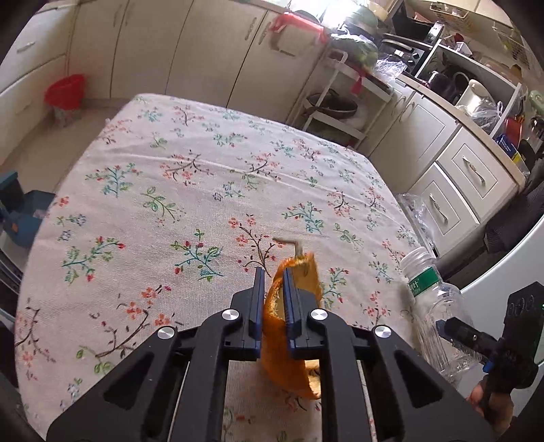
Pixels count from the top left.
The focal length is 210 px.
Query: depth from camera for the spot at (359, 163)
Answer in cm. Roughly is fine. Say it as you would aloud.
Result: thirty-nine centimetres
Query: depth from camera for the spot at (384, 235)
Answer in cm. Roughly is fine. Say it as you would aloud.
Result: twenty-seven centimetres
Query: depth from camera for the spot at (249, 400)
Answer in cm. Roughly is fine. Say it as you would aloud.
Result: nine centimetres
Query: depth from camera for the spot at (166, 216)
Answer in cm. Roughly is fine. Say it as you would aloud.
Result: sixteen centimetres
Query: depth from camera for the spot at (443, 250)
Answer in cm. Roughly is fine. Say it as you would aloud.
Result: fifty-nine centimetres
Query: depth from camera for the spot at (202, 99)
Answer in cm. Roughly is fine. Say it as you would aloud.
Result: ninety-seven centimetres
